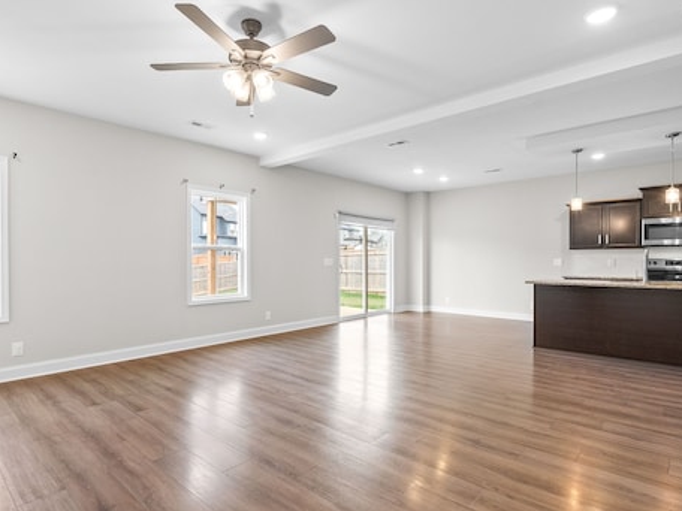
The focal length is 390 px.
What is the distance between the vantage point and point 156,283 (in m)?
5.01

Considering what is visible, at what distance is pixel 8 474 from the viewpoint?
218 cm

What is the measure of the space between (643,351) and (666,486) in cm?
317

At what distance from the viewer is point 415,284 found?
9423 mm

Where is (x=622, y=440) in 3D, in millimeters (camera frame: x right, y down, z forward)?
(1882, 1237, 2676)

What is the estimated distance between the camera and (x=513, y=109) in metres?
4.18

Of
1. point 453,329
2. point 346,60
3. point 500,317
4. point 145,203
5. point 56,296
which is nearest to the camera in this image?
point 346,60

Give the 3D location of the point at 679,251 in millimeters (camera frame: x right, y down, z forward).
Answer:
(5401, -57, 6436)

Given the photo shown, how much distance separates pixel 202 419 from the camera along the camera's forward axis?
2963mm

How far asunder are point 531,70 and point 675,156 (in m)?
4.53

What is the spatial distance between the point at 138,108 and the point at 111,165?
34.2 inches

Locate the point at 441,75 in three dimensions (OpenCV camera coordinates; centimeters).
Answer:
(88, -157, 348)

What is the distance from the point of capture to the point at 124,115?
4.38 meters

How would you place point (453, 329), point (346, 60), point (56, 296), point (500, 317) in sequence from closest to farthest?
point (346, 60)
point (56, 296)
point (453, 329)
point (500, 317)

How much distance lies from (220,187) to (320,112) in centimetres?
212

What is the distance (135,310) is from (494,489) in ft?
14.3

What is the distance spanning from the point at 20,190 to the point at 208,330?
2.73 m

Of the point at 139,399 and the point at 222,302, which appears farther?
the point at 222,302

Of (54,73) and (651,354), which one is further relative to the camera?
(651,354)

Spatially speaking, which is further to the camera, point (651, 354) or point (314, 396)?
point (651, 354)

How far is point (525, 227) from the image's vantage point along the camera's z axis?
793cm

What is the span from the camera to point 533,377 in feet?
13.4

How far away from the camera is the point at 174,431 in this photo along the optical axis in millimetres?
2751
